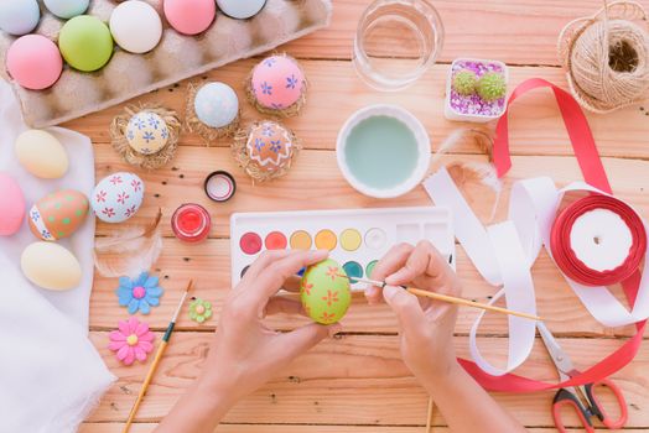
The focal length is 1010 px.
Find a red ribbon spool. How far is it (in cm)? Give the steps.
Position in the image: (572, 259)
Edge pixels: (550, 243), (645, 240)
Size in the image = √((645 - 550)² + (243 - 240)²) = 95 px
Actual size ≈ 8.7 cm
Depth = focal length · actual size / size in the image = 1010 · 8.7 / 95 = 92.5 cm
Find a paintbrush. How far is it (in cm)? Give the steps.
Position in the image: (447, 298)
Edge pixels: (341, 274), (539, 318)
Size in the image = √((539 - 341)² + (318 - 274)²) = 203 px
Actual size ≈ 16.4 cm
Depth = focal length · actual size / size in the image = 1010 · 16.4 / 203 = 81.6 cm
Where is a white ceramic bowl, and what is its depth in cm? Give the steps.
Position in the image: (420, 147)
Edge pixels: (344, 124), (425, 173)
Size in the image = √((425 - 344)² + (173 - 124)²) = 95 px
Actual size ≈ 8.6 cm
Depth = focal length · actual size / size in the image = 1010 · 8.6 / 95 = 91.4 cm
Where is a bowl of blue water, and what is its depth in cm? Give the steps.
Position in the image: (383, 151)
Edge pixels: (342, 128), (425, 175)
Size in the image = √((425 - 342)² + (175 - 128)²) = 95 px
Actual size ≈ 8.7 cm
Depth = focal length · actual size / size in the image = 1010 · 8.7 / 95 = 92.5 cm
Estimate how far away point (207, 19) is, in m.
0.90
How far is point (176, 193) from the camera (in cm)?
92.9
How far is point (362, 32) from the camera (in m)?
0.93
